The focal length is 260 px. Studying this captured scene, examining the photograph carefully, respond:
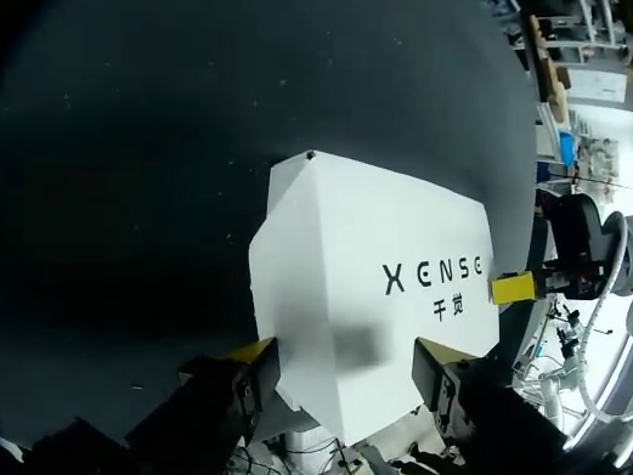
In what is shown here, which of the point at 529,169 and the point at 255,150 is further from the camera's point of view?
the point at 529,169

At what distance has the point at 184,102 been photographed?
110 millimetres

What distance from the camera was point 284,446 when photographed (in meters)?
0.83

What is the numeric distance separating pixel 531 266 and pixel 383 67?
110.0 cm

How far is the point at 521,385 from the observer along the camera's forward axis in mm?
1163

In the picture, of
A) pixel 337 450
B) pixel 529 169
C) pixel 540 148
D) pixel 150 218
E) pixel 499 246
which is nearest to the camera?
pixel 150 218

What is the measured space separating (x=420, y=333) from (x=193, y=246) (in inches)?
5.51

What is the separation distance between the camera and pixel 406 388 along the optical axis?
12.4cm

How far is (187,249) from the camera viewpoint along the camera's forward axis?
4.92 inches

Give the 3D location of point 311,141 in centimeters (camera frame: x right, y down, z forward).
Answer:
(-0.4, -6.1, 15.4)

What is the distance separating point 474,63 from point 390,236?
1.115 ft

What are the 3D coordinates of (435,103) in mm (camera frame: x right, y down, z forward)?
(116, -139, 215)

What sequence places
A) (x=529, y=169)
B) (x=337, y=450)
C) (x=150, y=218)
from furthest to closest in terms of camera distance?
(x=337, y=450) > (x=529, y=169) > (x=150, y=218)

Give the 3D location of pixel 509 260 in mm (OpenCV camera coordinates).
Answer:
(391, 42, 413)

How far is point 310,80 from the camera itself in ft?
0.48

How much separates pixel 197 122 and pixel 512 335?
1319 millimetres

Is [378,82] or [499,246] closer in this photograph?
[378,82]

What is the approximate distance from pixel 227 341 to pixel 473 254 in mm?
203

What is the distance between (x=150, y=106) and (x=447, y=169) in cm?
26.4

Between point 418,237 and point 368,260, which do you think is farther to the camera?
point 418,237

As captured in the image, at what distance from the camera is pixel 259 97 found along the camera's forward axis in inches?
5.18

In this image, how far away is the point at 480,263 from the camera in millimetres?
199

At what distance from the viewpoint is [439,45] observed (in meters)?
0.21
